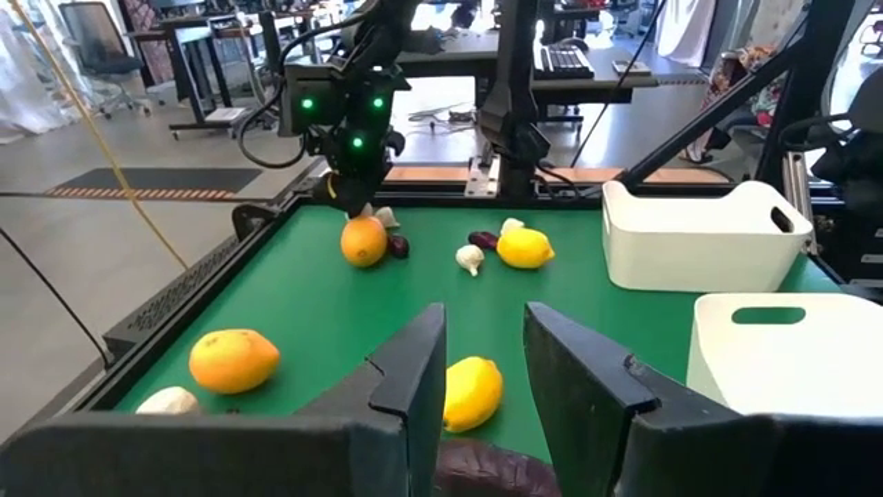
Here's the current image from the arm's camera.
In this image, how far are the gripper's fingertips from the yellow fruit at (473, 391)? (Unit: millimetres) About 259 mm straight-line.
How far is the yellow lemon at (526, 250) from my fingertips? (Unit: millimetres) That's about 437 mm.
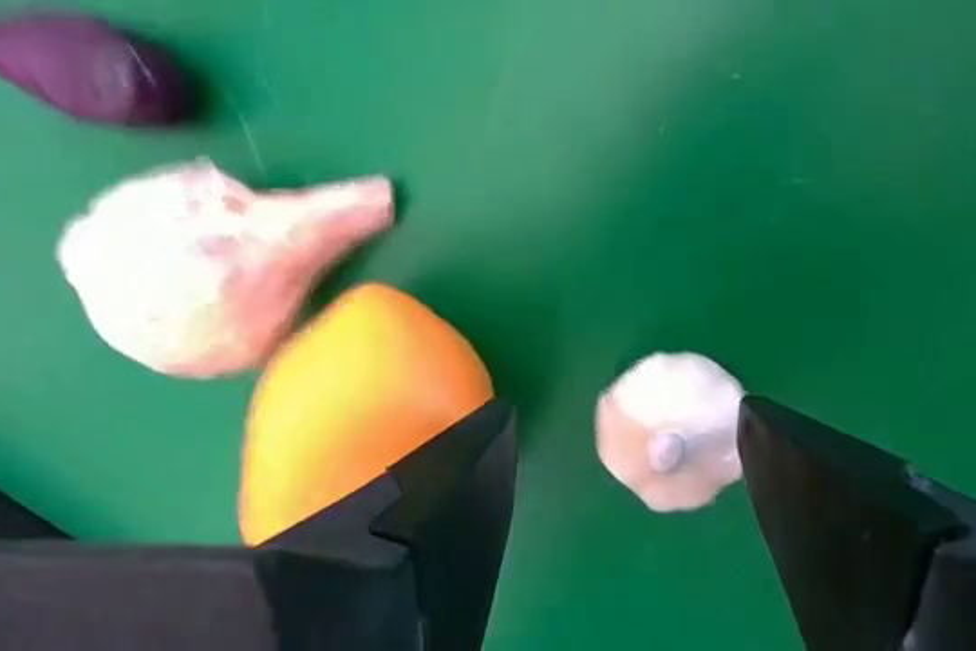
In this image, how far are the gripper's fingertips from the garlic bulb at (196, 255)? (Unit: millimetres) About 94 mm straight-line.
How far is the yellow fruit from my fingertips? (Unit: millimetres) That's about 49 mm.
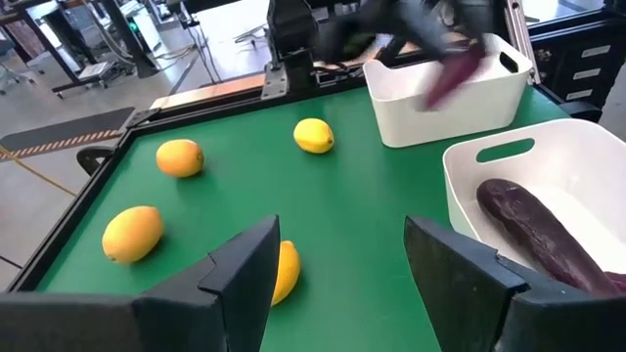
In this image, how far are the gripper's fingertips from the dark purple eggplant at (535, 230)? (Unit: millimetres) About 238 mm straight-line.
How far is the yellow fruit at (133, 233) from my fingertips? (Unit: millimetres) That's about 348 mm.
